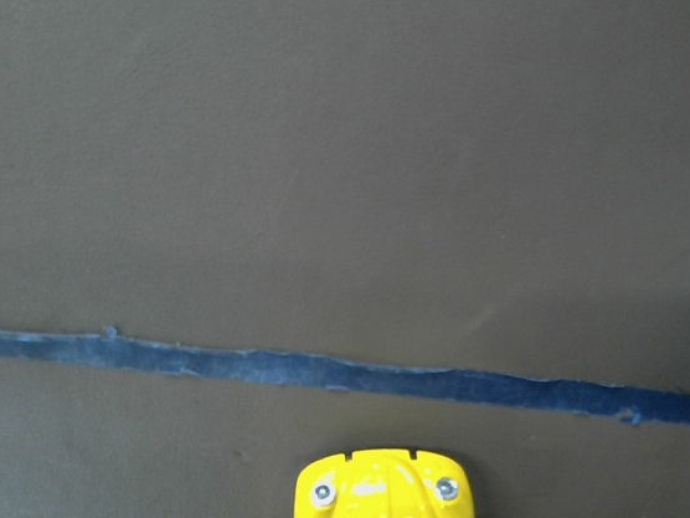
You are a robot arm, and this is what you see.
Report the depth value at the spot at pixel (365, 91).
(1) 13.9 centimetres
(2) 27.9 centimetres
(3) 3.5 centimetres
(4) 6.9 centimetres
1
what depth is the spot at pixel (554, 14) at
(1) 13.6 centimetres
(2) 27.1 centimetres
1
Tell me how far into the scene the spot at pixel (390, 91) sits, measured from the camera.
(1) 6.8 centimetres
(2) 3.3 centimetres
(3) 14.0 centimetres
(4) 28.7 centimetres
3
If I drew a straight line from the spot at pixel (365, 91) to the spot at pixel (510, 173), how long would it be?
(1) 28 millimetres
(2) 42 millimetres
2
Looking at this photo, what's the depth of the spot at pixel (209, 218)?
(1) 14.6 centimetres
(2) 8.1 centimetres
1
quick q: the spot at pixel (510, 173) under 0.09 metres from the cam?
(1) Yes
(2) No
2
